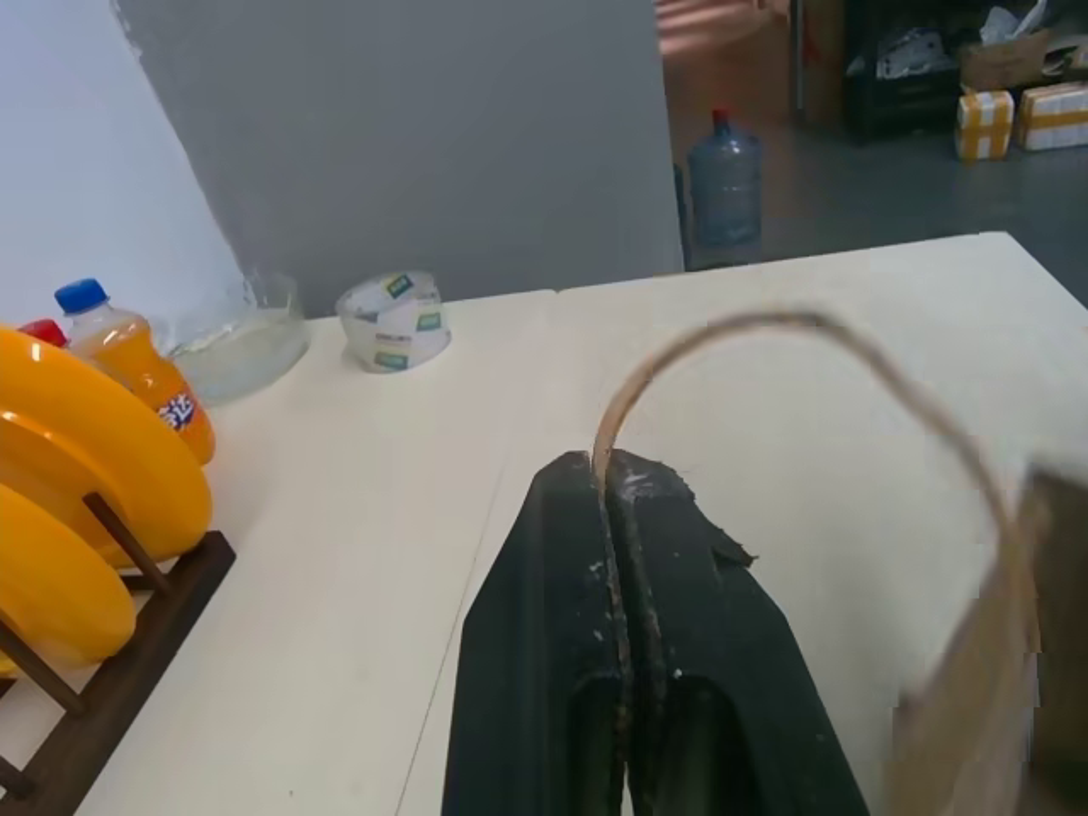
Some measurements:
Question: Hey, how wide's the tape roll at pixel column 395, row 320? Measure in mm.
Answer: Just about 89mm.

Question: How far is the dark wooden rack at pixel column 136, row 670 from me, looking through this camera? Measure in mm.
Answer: Looks like 342mm.

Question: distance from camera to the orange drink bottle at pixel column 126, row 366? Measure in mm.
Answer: The camera is 464mm from the orange drink bottle at pixel column 126, row 366.

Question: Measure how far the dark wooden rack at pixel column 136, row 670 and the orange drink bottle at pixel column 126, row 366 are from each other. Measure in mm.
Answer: 222mm or so.

